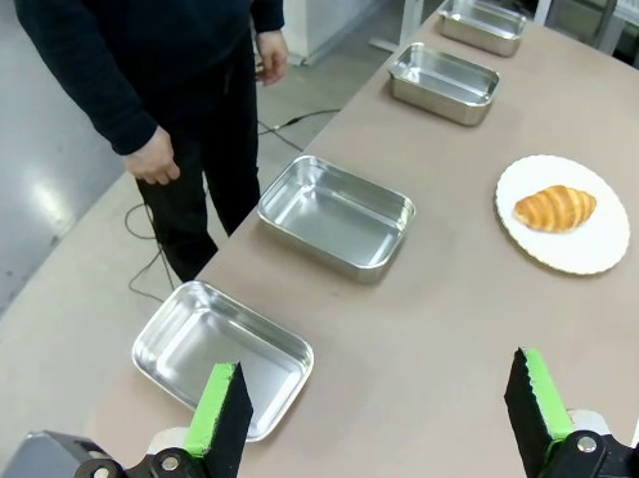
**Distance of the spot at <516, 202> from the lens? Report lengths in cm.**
Close to 64.8 cm.

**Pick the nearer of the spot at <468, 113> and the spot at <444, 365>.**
That would be the spot at <444, 365>.

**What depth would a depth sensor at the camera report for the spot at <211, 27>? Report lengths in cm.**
It's about 70.2 cm away.

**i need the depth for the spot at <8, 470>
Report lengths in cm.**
Close to 81.9 cm.

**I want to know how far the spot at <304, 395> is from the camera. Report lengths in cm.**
Roughly 50.9 cm from the viewpoint.

